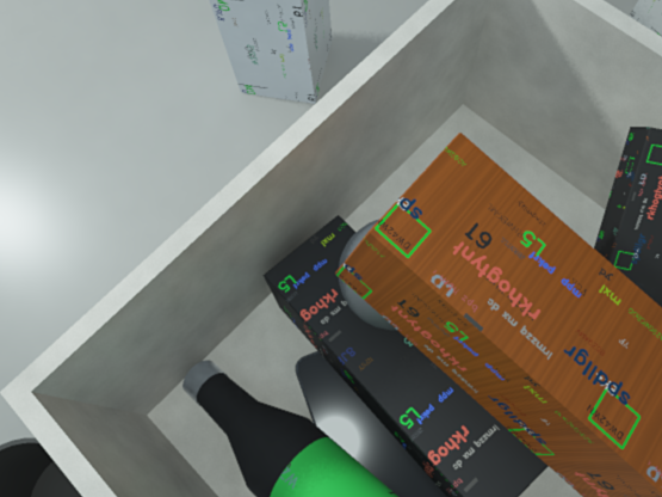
**what's the real distance pixel (x=440, y=462) to the bottle at (x=302, y=468)
A) 14.9 cm
B) 8.4 cm**
B

**between pixel (x=360, y=476) and pixel (x=162, y=147) which is further from camera
A) pixel (x=360, y=476)
B) pixel (x=162, y=147)**
B

**depth of the bottle at (x=302, y=468)
A) 22.0 cm
B) 35.9 cm**
B

**Tell me the distance from the viewpoint to the box at (x=403, y=386).
A) 65.2 cm
B) 37.1 cm**
B

**From where this photo was taken, how far away is pixel (x=488, y=89)?
A) 12.7 cm
B) 24.9 cm
C) 6.5 cm
D) 48.9 cm**
D

**How far does the box at (x=403, y=386) sit from pixel (x=435, y=370)? Give it in centimeters.**
2.3 cm

**What's the distance to pixel (x=206, y=12) from the camera position?
A) 58.9 cm
B) 125.2 cm
C) 27.7 cm
D) 266.1 cm**
A

